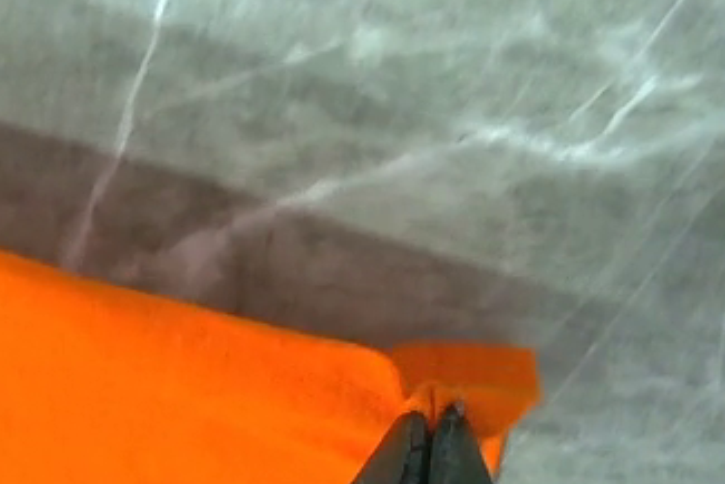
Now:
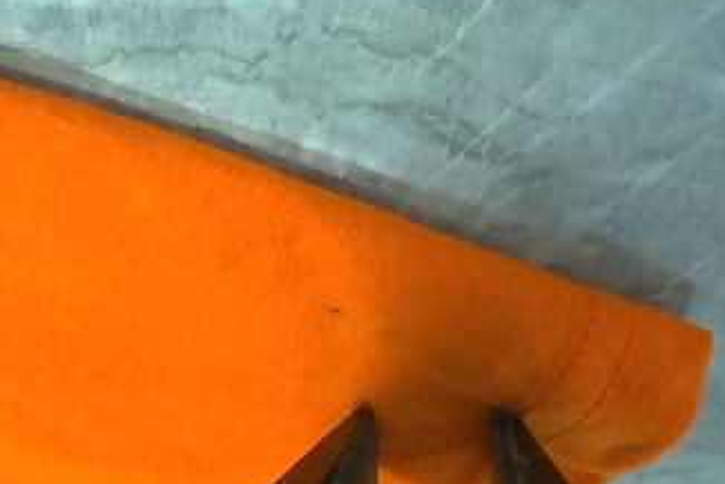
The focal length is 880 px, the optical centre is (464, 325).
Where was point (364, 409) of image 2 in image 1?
moved
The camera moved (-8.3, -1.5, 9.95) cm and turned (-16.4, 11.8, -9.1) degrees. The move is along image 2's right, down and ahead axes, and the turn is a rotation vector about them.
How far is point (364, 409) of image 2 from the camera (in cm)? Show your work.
Match in image 1: it moved, so can't triangulate
Depth ≈ 14.3 cm
